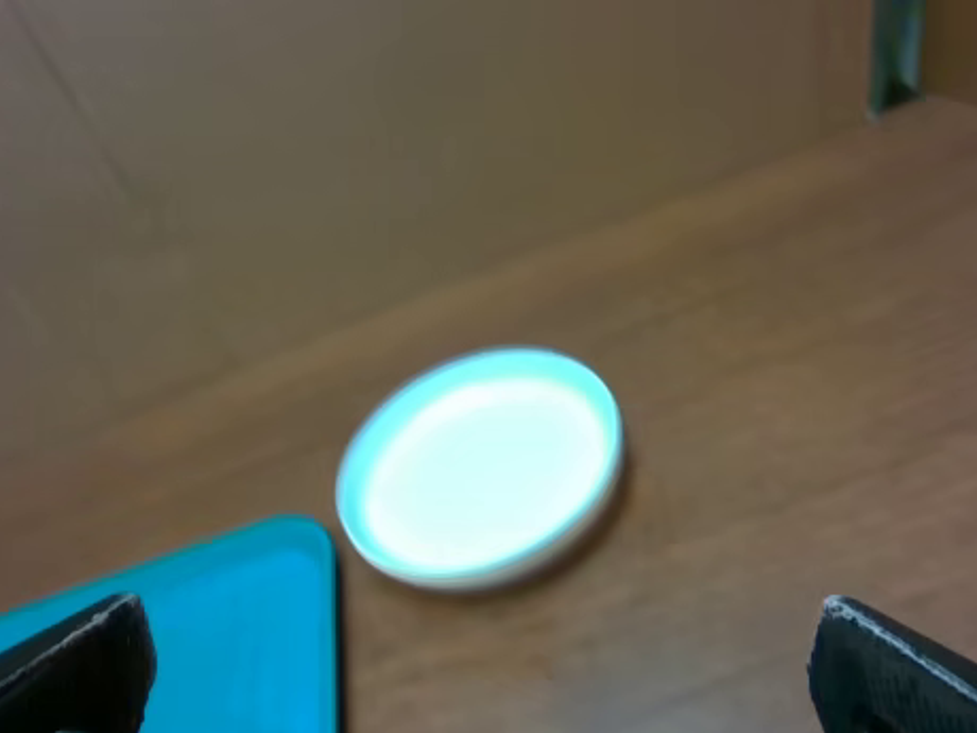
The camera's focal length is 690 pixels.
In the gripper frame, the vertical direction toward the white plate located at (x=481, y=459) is down.
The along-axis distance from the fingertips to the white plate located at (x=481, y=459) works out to 32 centimetres.
